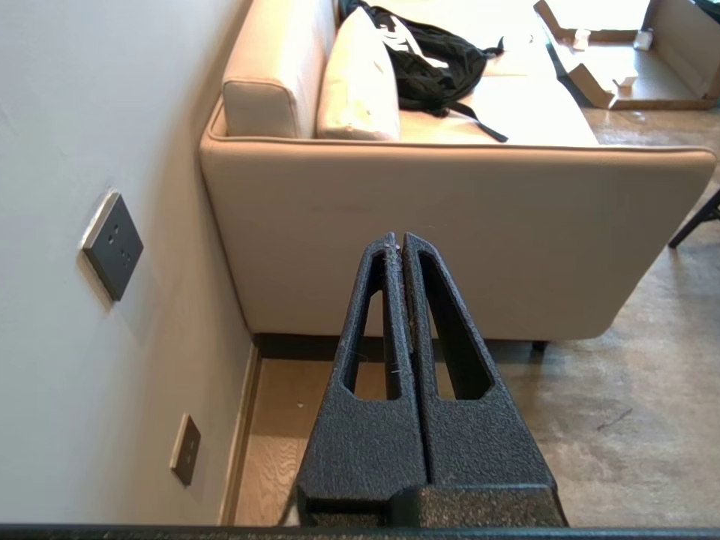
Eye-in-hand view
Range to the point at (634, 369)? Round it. About 128 cm.
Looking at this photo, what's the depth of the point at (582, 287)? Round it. About 101 cm.
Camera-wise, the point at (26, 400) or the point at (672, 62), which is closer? The point at (26, 400).
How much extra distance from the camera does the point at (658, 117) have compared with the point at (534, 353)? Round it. About 76 cm.
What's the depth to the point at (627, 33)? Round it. About 246 cm.
